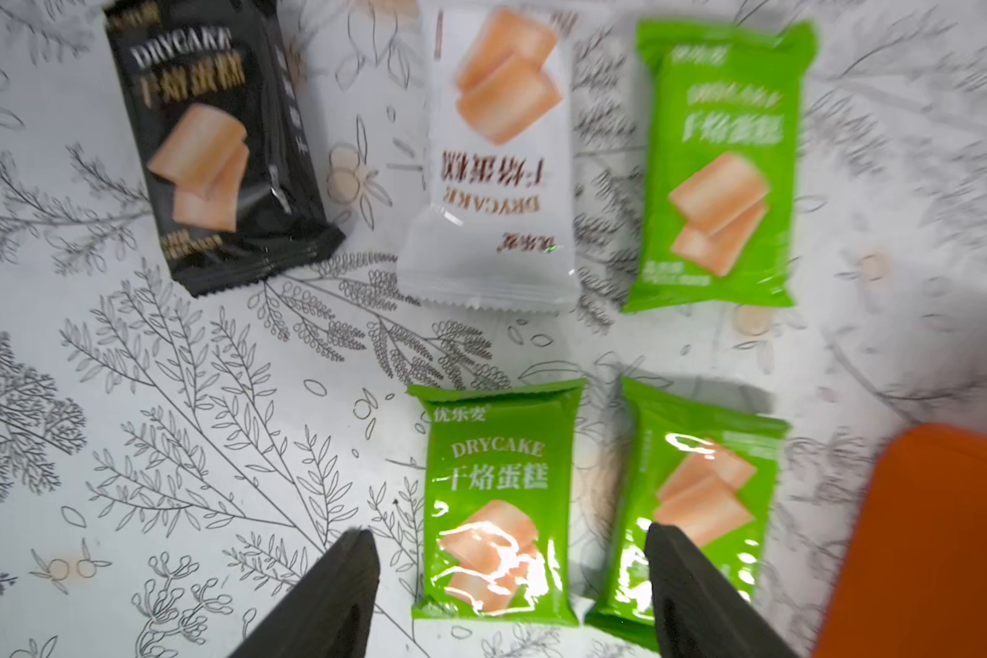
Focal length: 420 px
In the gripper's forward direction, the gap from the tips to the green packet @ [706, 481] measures 3 centimeters.
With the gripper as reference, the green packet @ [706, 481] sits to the right.
